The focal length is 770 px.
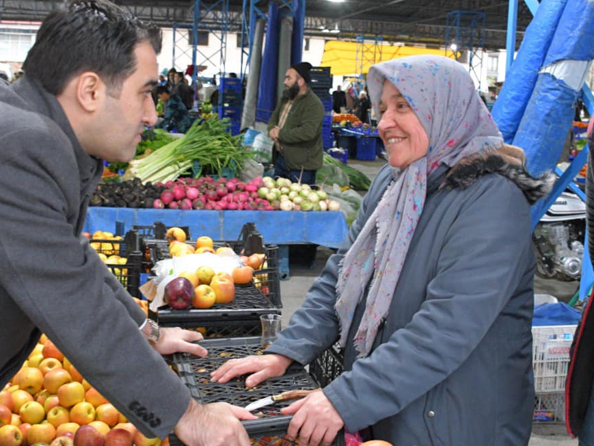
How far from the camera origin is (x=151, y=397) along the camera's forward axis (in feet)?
5.02

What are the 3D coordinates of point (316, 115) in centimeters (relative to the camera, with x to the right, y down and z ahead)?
(19, -109, 772)

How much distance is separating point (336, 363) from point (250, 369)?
432 millimetres

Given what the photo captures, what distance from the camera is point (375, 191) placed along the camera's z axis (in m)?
2.31

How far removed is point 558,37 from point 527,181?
2291 mm

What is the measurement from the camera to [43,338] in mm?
3203

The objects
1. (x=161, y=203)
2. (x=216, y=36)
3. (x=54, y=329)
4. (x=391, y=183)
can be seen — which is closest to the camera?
(x=54, y=329)

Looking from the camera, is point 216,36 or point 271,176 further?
point 216,36

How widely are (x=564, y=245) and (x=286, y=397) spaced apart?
5.93 m

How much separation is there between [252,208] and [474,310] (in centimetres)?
530

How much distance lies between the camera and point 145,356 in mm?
1530

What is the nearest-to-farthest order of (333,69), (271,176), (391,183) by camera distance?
(391,183), (271,176), (333,69)

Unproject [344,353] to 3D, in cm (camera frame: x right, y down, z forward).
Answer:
(14, 37, 221)

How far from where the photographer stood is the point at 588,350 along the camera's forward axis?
1.95 m

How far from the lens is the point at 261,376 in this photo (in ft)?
6.56

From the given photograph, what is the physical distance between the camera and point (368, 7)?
2852 cm

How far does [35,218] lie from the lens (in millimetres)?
1377

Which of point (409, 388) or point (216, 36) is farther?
point (216, 36)

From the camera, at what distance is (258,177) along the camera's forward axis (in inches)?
312

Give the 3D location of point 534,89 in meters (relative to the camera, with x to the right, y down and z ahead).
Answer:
(1.28, -0.72, 4.16)

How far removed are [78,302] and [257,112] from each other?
10686 millimetres

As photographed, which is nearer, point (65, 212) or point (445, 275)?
point (65, 212)

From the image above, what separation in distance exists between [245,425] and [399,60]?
972mm
